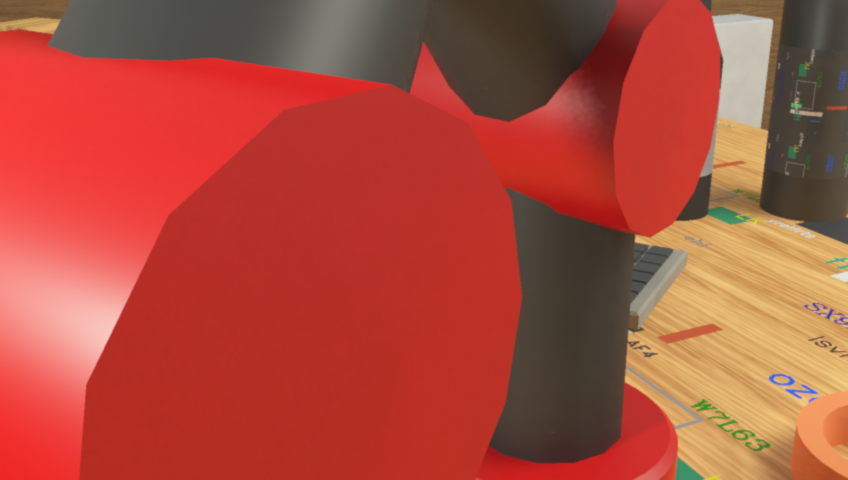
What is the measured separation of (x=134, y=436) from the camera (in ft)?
0.372

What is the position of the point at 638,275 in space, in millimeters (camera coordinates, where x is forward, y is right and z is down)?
(670, 154, 26)

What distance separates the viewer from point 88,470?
0.109 meters

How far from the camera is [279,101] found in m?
0.126

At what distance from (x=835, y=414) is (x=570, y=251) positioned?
0.662ft

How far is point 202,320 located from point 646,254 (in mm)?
622

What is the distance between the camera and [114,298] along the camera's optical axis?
0.360 feet

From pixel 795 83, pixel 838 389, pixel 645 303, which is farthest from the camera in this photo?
pixel 795 83

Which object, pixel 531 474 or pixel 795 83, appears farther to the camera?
pixel 795 83

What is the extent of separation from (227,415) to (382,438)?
0.119 ft

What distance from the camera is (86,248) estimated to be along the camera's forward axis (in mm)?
116

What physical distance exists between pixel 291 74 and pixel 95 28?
0.146 feet

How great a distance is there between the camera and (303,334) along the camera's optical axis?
134mm

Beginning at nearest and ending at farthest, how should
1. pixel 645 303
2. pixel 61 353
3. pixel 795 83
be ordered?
1. pixel 61 353
2. pixel 645 303
3. pixel 795 83

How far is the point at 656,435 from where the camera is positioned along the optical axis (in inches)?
17.39

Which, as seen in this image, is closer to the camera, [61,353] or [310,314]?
[61,353]

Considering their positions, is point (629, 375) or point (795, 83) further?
point (795, 83)

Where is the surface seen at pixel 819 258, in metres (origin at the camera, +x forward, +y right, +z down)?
(0.741, 0.315, 0.015)

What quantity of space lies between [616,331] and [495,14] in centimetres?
16.2

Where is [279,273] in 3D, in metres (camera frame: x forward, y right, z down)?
(0.127, -0.020, 0.005)

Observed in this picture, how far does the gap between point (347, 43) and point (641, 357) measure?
453 millimetres

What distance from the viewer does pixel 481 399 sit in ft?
0.581

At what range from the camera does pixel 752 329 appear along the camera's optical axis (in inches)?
24.58
